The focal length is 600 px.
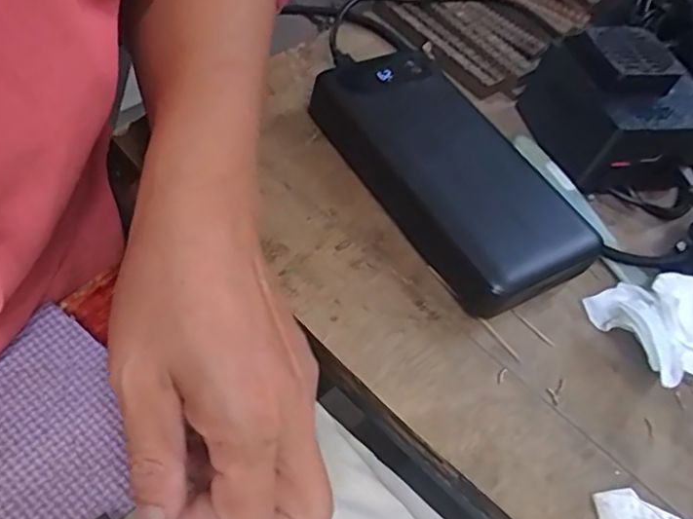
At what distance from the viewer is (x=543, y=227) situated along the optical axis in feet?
0.961

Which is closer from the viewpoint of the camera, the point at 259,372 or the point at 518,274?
the point at 259,372

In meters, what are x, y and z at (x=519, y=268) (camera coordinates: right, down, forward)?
(0.076, 0.005, 0.277)

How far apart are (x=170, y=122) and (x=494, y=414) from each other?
0.175 meters

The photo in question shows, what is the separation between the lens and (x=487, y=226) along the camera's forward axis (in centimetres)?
28.8

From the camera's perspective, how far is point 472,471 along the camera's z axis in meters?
0.236

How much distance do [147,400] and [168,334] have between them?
0.077 ft

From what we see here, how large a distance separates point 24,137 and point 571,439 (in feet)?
0.782

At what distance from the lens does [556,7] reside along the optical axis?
45.3 cm

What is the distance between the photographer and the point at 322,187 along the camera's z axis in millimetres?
311

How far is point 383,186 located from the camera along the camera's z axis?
1.004 ft

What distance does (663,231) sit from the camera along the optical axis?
13.82 inches

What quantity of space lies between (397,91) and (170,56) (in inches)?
5.39

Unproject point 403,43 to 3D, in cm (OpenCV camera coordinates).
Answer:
(3.4, -13.5, 39.5)

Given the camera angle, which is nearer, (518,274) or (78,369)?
(78,369)

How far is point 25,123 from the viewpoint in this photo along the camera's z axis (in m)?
0.184

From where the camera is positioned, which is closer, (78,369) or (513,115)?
(78,369)

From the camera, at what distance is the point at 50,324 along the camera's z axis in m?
0.258

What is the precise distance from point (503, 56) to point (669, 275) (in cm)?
17.2

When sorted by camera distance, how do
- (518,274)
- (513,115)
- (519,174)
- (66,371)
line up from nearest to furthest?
(66,371) → (518,274) → (519,174) → (513,115)

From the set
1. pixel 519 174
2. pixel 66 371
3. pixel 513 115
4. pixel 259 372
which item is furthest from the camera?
pixel 513 115

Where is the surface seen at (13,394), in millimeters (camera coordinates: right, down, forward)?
(-142, 57, 236)

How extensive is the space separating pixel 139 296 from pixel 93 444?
8.6 cm
